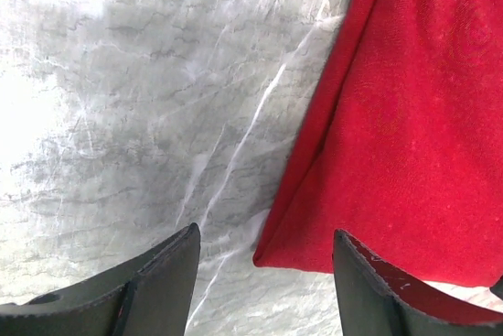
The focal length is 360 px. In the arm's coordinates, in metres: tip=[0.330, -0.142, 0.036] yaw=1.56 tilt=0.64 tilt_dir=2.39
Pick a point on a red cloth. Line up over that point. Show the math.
Red cloth: pixel (433, 149)
Spot straight below the gripper: (243, 210)
Offset right in the picture ≈ 0.096 m
Offset up in the picture ≈ 0.024 m
Picture right, in the arm's axes = (cos(yaw), sin(yaw)) = (cos(1.56), sin(1.56)) = (0.011, 1.000)
Picture up, in the arm's axes = (-sin(yaw), cos(yaw)) = (-1.000, 0.011)
Move = offset right × picture right + offset up × picture up = 0.096 × (0.011, 1.000) + 0.024 × (-1.000, 0.011) = (-0.023, 0.096) m
Target = tip + move = (0.330, -0.142) + (-0.023, 0.096) = (0.307, -0.046) m
Distance to move = √((-0.023)² + 0.096²) = 0.099 m
Already lined up (within 0.02 m)? 0.099 ≥ 0.02, so no
